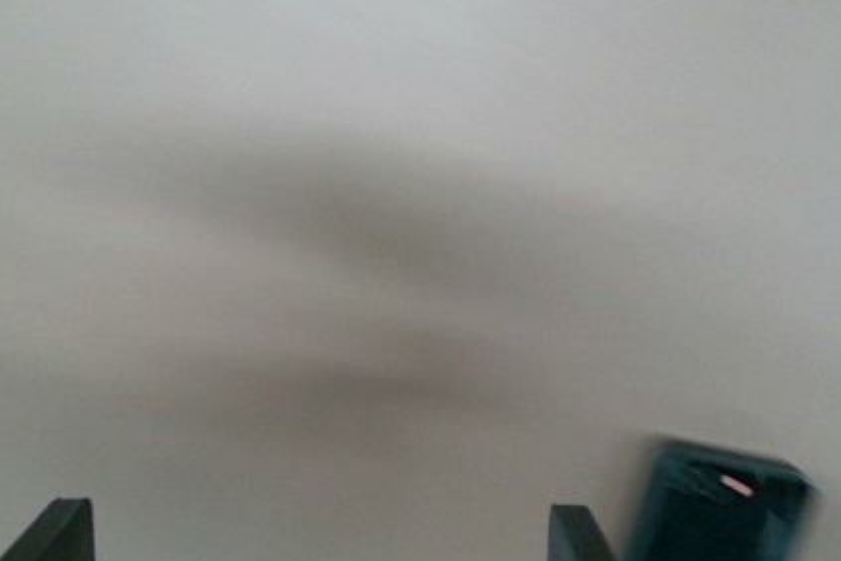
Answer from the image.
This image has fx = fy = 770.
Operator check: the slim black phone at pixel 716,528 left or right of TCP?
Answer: Right.
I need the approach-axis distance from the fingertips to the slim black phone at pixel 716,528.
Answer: Around 16.6 cm.
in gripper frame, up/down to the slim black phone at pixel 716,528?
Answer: 8.5 cm down.
